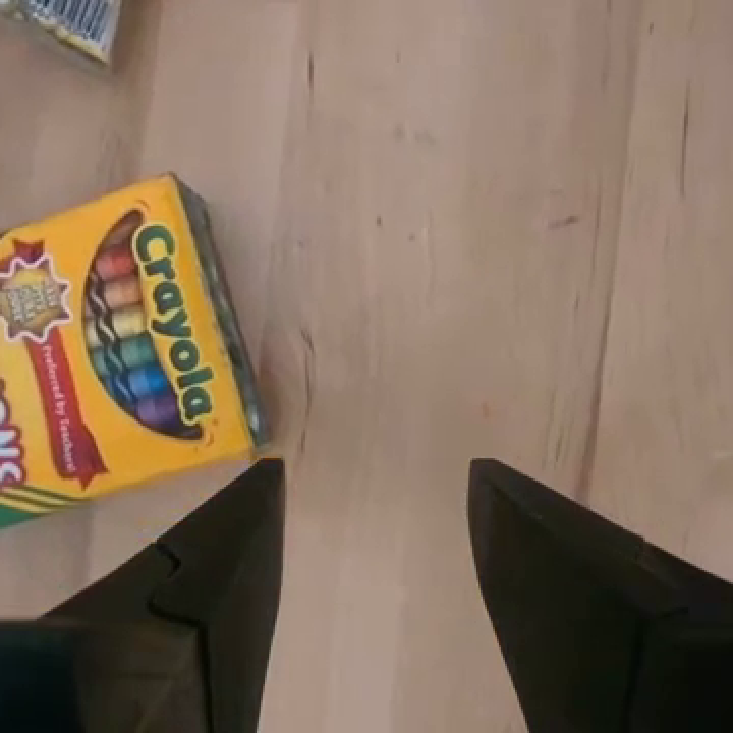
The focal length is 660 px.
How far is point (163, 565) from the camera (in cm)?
6.9
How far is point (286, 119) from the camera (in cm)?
18.5
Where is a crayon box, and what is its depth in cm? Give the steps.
Position in the image: (47, 345)
Endpoints: (14, 229), (90, 498)
Apparent span = √((90 − 14)² + (498 − 229)²) = 280 px
True span ≈ 7.0 cm
Depth = focal length × true span / apparent span = 660 × 7.0 / 280 = 16.5 cm
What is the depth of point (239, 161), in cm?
18.7
